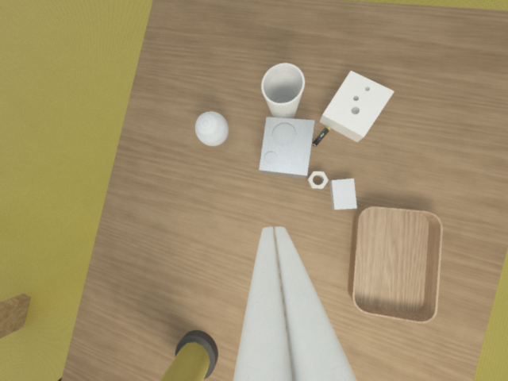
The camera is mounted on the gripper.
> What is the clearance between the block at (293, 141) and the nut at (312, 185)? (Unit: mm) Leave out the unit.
6
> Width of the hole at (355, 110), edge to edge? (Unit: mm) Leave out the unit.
14
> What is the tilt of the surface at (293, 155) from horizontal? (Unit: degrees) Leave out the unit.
0
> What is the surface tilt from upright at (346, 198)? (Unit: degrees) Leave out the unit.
90
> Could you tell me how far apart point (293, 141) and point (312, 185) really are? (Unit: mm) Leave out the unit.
91
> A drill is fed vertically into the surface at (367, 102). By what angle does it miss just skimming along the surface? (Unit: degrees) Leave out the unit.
90
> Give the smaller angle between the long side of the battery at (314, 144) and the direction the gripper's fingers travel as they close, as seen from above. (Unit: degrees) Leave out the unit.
49
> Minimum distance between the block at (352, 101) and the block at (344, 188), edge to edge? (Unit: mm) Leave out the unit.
73
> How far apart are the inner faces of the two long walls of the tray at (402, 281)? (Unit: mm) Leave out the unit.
124
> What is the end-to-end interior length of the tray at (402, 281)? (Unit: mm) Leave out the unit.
181
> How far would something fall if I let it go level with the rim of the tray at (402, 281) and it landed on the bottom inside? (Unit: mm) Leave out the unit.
26
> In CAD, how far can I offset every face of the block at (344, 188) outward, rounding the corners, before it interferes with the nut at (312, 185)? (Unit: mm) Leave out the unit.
5
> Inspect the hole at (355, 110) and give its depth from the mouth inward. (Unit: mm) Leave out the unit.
18
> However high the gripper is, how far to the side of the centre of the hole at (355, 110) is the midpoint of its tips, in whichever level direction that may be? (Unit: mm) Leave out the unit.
218
